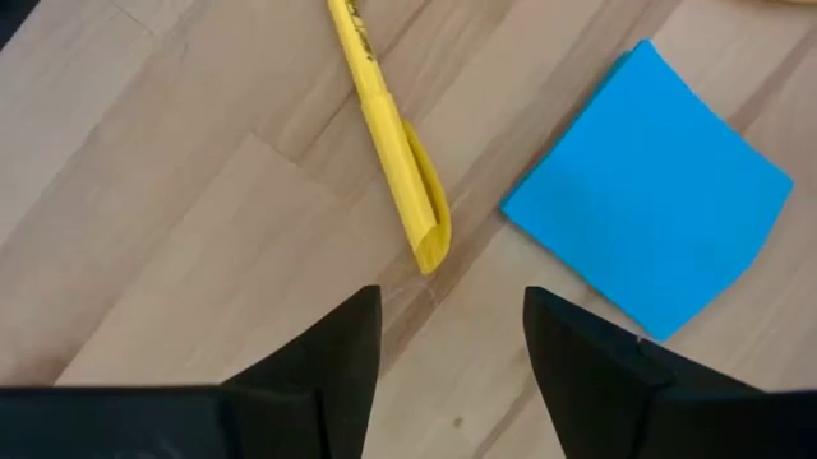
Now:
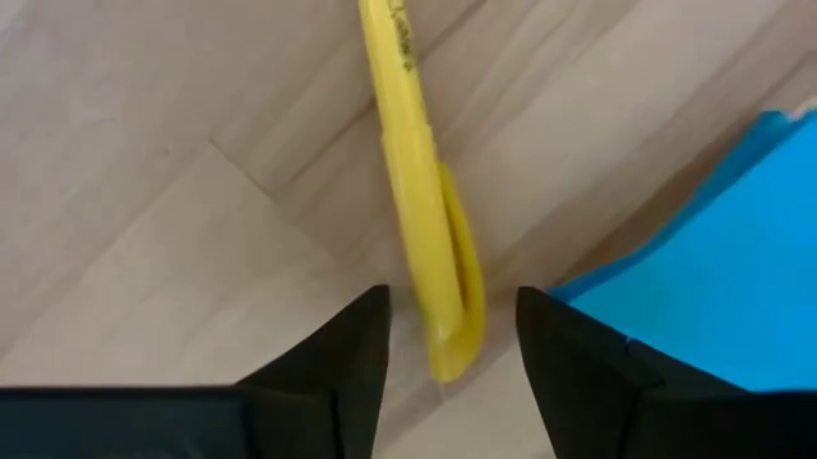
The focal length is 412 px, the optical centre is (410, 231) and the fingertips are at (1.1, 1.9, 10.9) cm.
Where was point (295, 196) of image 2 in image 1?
[309, 159]
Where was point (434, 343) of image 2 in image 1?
[416, 244]
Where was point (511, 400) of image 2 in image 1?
[489, 299]
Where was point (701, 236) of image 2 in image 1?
[587, 137]
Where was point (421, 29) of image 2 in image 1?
[379, 41]
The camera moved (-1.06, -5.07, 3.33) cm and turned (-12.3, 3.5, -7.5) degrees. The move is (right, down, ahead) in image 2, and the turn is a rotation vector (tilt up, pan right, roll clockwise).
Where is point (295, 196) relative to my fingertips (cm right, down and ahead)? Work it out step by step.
Match in image 1: (309, 159)
Lens distortion: small
With the camera's turn undone = (309, 159) rotated by (12.3, -3.5, 7.5) degrees = (291, 45)
Shift in y = 45 - 196 = -151 px
Pixels from centre = 45 - 231 = -186 px
Depth = (focal length * move down - pixels from centre * move ahead) / shift = (412 * (-5.07) - (-186) * 3.33) / (-151) = (-2088.84 - (-619.38)) / (-151) = -1469.46 / (-151) = 9.7 cm
Right of the camera = (x - centre x) * depth / focal length = (295 - 410) * 9.7 / 412 = -2.7 cm
Down from the camera = (y - centre y) * depth / focal length = (196 - 231) * 9.7 / 412 = -0.8 cm
From the fingertips = (right, down, depth) - fingertips = (-2.7, -0.8, 9.7) - (1.1, 1.9, 10.9) = (-3.8, -2.7, -1.2) cm
Would closing now pinch that exact spot? no
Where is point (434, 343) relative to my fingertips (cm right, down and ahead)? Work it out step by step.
Match in image 1: (416, 244)
Lens distortion: small
With the camera's turn undone = (416, 244) rotated by (12.3, -3.5, 7.5) degrees = (395, 154)
Shift in y = 154 - 343 = -189 px
Pixels from centre = 154 - 231 = -77 px
Depth = (focal length * move down - pixels from centre * move ahead) / shift = (412 * (-5.07) - (-77) * 3.33) / (-189) = (-2088.84 - (-256.41)) / (-189) = -1832.43 / (-189) = 9.7 cm
Right of the camera = (x - centre x) * depth / focal length = (434 - 410) * 9.7 / 412 = 0.6 cm
Down from the camera = (y - centre y) * depth / focal length = (343 - 231) * 9.7 / 412 = 2.6 cm
From the fingertips = (right, down, depth) - fingertips = (0.6, 2.6, 9.7) - (1.1, 1.9, 10.9) = (-0.5, 0.7, -1.2) cm
Would closing now pinch that exact spot? yes
